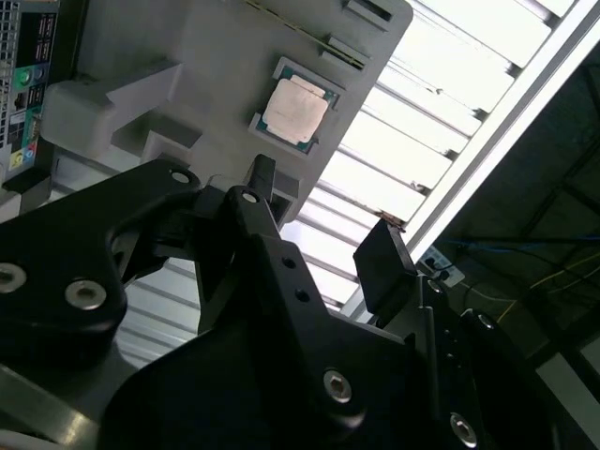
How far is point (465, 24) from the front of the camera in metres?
0.28

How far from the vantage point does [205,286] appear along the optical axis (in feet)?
0.34

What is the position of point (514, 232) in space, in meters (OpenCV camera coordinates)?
(0.763, 0.035, 1.304)

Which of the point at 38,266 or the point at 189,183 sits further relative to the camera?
the point at 189,183

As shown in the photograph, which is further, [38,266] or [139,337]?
[139,337]

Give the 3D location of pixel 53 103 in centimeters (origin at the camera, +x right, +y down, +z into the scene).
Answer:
(-11.4, -5.6, 17.1)

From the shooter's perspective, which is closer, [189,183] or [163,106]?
[189,183]

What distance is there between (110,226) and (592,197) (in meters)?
1.54

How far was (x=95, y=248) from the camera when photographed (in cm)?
7.0

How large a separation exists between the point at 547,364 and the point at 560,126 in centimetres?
106.1

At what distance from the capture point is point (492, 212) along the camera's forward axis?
126.6 cm

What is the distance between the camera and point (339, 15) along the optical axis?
27.1cm

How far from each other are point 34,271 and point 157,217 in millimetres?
37

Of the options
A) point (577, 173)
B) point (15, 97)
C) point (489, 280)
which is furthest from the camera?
point (489, 280)

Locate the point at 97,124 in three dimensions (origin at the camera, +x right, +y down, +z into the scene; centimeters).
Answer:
(-9.7, -4.7, 17.6)

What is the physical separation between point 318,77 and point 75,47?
7.36 inches

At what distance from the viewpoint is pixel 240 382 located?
0.212 feet

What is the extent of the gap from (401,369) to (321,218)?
0.933ft

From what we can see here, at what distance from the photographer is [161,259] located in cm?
10.1

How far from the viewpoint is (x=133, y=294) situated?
0.41 meters

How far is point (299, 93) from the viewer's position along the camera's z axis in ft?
0.94

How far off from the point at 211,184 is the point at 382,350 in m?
0.07

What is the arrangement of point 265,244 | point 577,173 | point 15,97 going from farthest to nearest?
point 577,173 > point 15,97 > point 265,244
